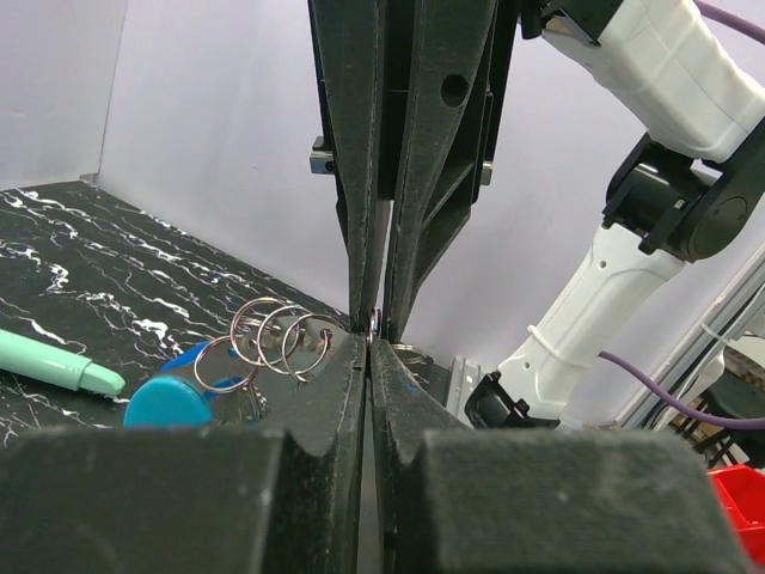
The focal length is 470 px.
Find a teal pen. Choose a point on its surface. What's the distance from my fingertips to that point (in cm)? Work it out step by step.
Where the fingertips would meet: pixel (367, 348), depth ≈ 14.9 cm
Teal pen: pixel (28, 358), depth ≈ 42.1 cm
Forward = object depth − fingertip depth = 42.1 − 14.9 = 27.2 cm
Right of the fingertips ≈ -31.3 cm
Down from the fingertips ≈ 4.3 cm
Straight-line distance = √(forward² + right² + down²) = √(27.2² + (-31.3)² + 4.3²) = 41.7 cm
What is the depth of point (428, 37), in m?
0.138
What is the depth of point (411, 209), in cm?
14.6
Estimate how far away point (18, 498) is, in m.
0.031
